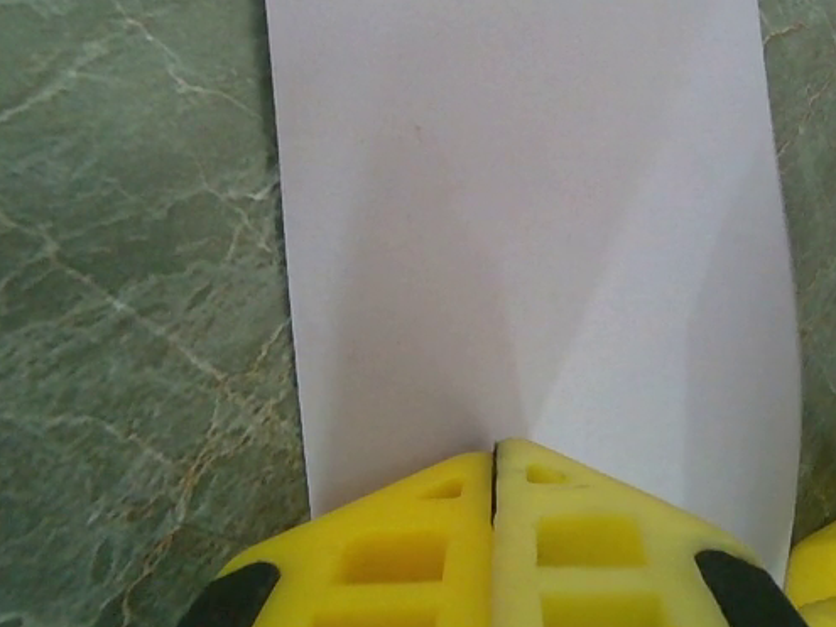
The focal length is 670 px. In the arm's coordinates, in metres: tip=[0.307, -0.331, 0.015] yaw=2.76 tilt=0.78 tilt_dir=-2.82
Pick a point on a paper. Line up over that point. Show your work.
Paper: pixel (505, 132)
Spot straight below the gripper: (497, 477)
Gap right in the picture ~ 0.002 m
Gap up in the picture ~ 0.049 m
Picture right, in the arm's axes = (cos(yaw), sin(yaw)) = (cos(2.76), sin(2.76)) = (-0.928, 0.372)
Picture up, in the arm's axes = (-sin(yaw), cos(yaw)) = (-0.372, -0.928)
Move = gap right * picture right + gap up * picture up = 0.002 * (-0.928, 0.372) + 0.049 * (-0.372, -0.928) = (-0.020, -0.045) m
New position = tip + move = (0.307, -0.331) + (-0.020, -0.045) = (0.287, -0.376) m
Length of the move = sqrt((-0.020)**2 + (-0.045)**2) = 0.049 m
Already lined up (within 0.02 m)? 0.049 >= 0.02, so no
